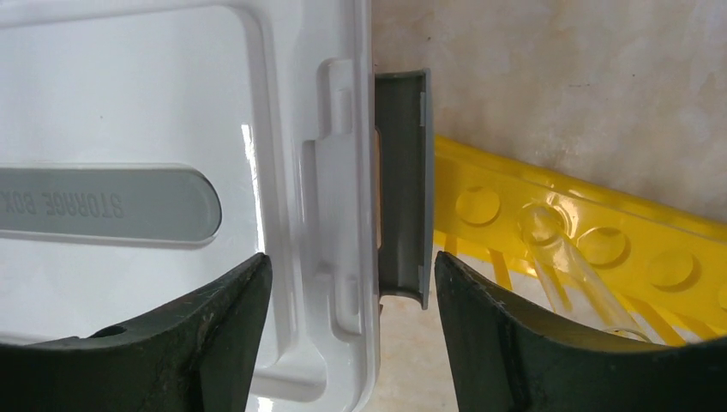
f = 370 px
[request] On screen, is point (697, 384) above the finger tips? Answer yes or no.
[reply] No.
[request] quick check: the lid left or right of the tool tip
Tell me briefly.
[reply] The lid? left.
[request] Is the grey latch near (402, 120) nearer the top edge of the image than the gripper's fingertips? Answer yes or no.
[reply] Yes.
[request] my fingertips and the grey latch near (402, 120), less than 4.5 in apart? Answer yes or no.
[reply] yes
